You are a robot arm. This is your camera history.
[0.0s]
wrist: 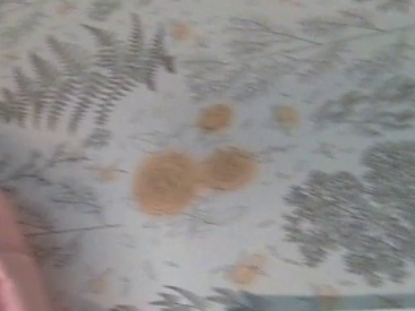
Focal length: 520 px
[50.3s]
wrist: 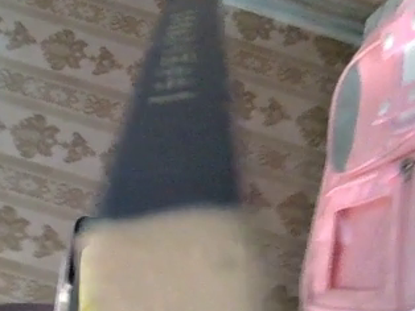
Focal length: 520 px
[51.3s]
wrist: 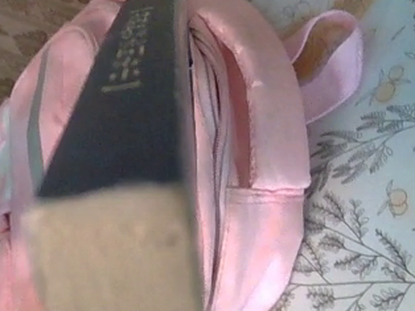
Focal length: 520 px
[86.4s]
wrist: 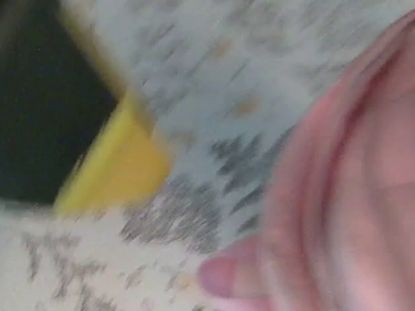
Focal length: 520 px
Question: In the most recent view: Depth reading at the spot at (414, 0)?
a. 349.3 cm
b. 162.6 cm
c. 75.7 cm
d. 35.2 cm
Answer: d

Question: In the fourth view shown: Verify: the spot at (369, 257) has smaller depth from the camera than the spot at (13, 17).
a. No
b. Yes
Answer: a

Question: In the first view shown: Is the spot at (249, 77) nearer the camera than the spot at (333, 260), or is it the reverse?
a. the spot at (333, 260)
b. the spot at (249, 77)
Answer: a

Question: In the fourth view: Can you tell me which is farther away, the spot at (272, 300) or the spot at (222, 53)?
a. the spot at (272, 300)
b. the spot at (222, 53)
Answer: b

